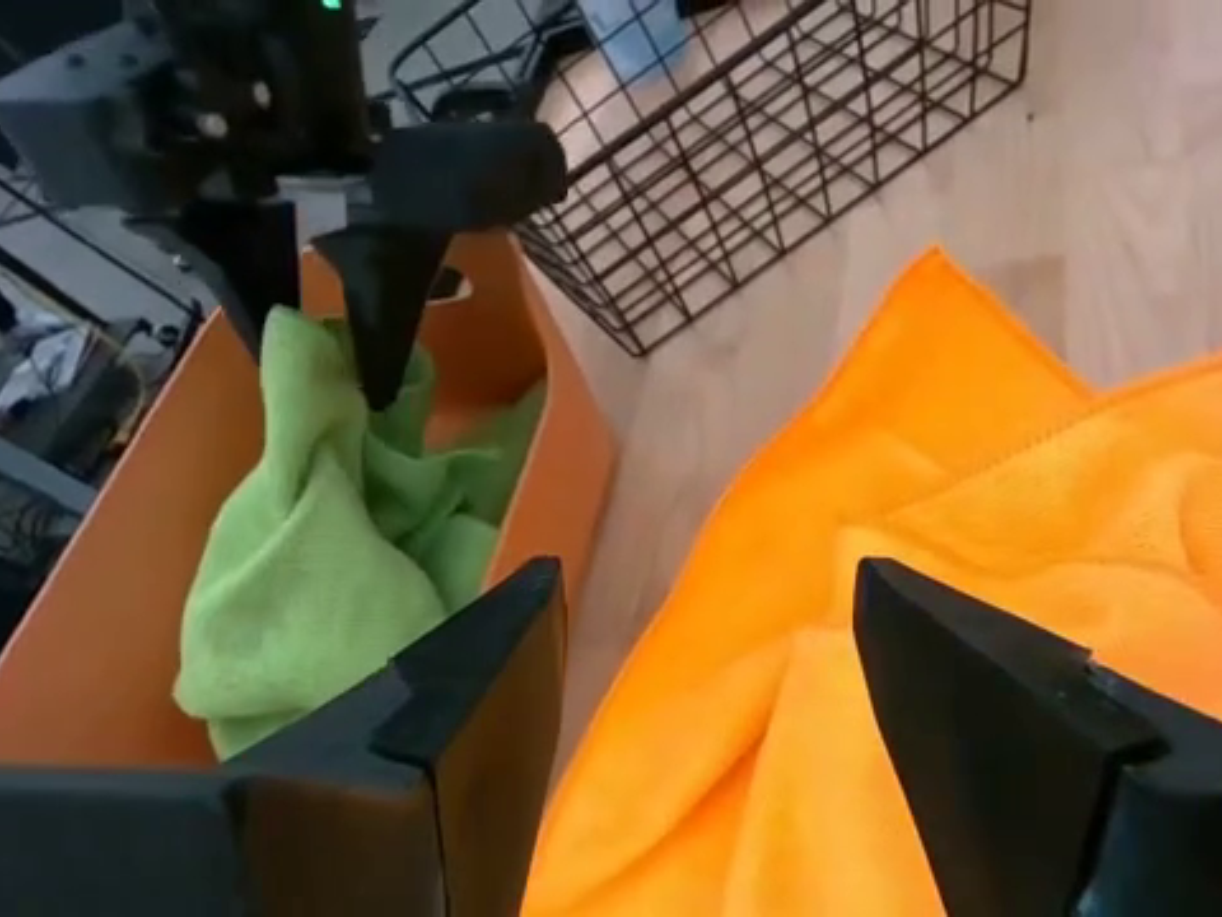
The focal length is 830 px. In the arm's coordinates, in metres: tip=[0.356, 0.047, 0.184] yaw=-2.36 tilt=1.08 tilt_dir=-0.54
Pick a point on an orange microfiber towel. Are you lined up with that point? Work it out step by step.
Orange microfiber towel: pixel (1174, 513)
Going straight down, the gripper lands at: (934, 898)
Error right in the picture: about 0.094 m
Error up in the picture: about 0.086 m
Picture right, in the arm's axes = (cos(yaw), sin(yaw)) = (cos(-2.36), sin(-2.36)) = (-0.710, -0.704)
Picture up, in the arm's axes = (-sin(yaw), cos(yaw)) = (0.704, -0.710)
Move = error right * picture right + error up * picture up = 0.094 * (-0.710, -0.704) + 0.086 * (0.704, -0.710) = (-0.006, -0.127) m
Target = tip + move = (0.356, 0.047) + (-0.006, -0.127) = (0.350, -0.080) m
Length of the move = sqrt((-0.006)^2 + (-0.127)^2) = 0.127 m
Lined up (within 0.02 m)? 0.127 >= 0.02, so no
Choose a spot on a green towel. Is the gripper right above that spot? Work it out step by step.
Green towel: pixel (355, 531)
Going straight down, the gripper lands at: (934, 898)
Error right in the picture: about -0.158 m
Error up in the picture: about 0.109 m
Picture right, in the arm's axes = (cos(yaw), sin(yaw)) = (cos(-2.36), sin(-2.36)) = (-0.710, -0.704)
Picture up, in the arm's axes = (-sin(yaw), cos(yaw)) = (0.704, -0.710)
Move = error right * picture right + error up * picture up = -0.158 * (-0.710, -0.704) + 0.109 * (0.704, -0.710) = (0.189, 0.034) m
Target = tip + move = (0.356, 0.047) + (0.189, 0.034) = (0.545, 0.081) m
Length of the move = sqrt(0.189^2 + 0.034^2) = 0.192 m
Lined up (within 0.02 m)? 0.192 >= 0.02, so no
